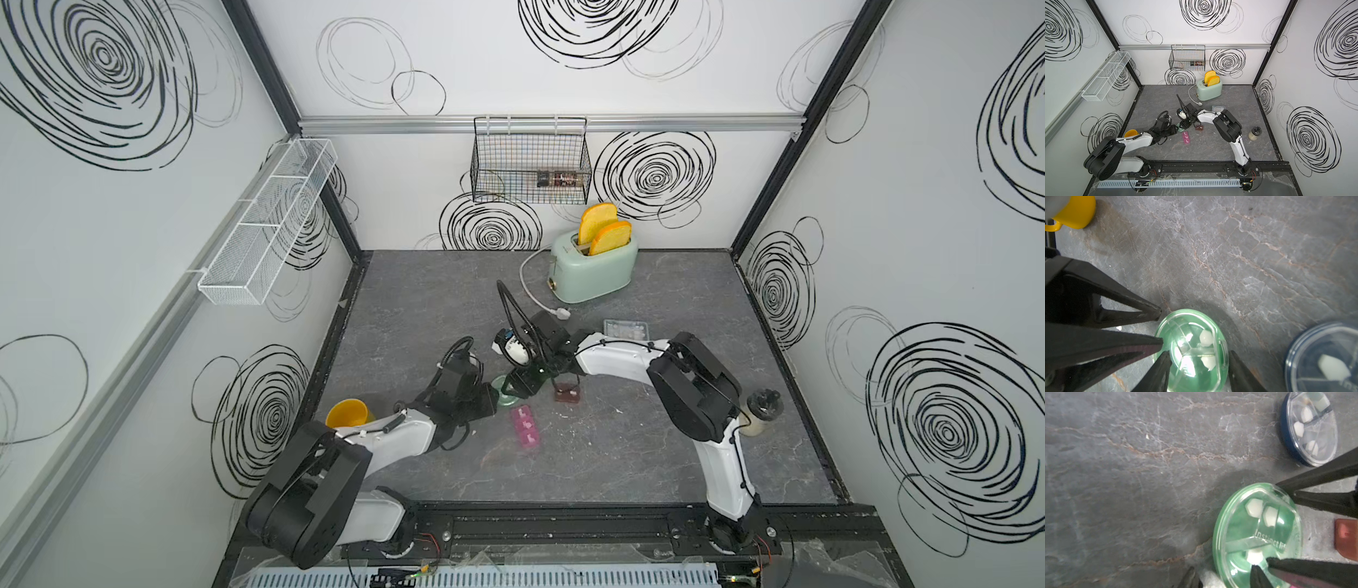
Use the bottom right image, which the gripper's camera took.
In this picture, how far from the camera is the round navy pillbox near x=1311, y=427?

Roughly 5.5 in.

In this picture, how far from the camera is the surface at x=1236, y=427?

Roughly 4.9 in.

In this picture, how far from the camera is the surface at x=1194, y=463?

Roughly 4.4 in.

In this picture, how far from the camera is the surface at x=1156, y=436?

Roughly 4.1 in.

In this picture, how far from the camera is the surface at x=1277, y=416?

Roughly 5.5 in.

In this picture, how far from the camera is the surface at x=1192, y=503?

Roughly 4.3 in.

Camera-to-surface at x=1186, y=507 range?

Around 4.3 in.

